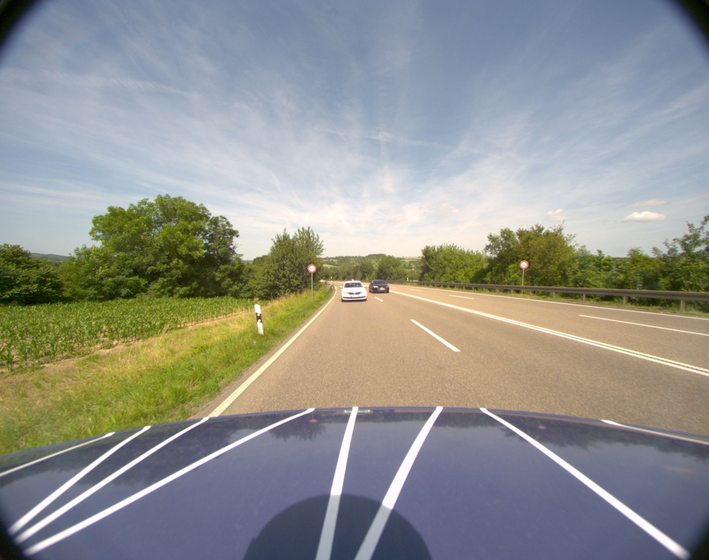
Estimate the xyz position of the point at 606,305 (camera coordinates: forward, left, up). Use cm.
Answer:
(1225, -1231, -113)

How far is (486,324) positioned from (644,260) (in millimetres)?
13557

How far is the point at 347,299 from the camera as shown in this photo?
1699cm

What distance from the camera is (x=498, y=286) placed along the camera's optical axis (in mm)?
20807

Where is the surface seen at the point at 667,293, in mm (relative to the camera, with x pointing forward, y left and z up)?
(11710, -14664, -499)

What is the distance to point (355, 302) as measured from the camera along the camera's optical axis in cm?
1753

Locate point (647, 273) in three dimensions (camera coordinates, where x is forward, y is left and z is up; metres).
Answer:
(13.77, -16.14, 0.52)

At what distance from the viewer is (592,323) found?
849 cm

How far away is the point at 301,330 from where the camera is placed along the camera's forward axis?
8.50 metres

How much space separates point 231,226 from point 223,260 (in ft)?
15.0

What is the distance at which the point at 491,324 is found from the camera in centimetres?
867

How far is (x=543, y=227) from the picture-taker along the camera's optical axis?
23575 mm

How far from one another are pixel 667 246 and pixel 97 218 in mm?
41194

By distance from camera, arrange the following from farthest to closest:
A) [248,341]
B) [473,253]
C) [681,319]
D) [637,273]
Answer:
1. [473,253]
2. [637,273]
3. [681,319]
4. [248,341]

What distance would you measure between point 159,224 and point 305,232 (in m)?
16.9

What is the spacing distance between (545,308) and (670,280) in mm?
5516

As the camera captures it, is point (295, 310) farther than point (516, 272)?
No

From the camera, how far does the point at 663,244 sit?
39.9 ft

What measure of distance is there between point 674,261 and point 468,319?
1132 centimetres

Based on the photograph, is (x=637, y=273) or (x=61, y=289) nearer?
(x=637, y=273)

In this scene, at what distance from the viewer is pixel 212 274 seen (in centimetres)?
2874

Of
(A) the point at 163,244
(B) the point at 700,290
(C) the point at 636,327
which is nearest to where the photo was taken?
(C) the point at 636,327

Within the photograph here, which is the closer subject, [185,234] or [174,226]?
[185,234]
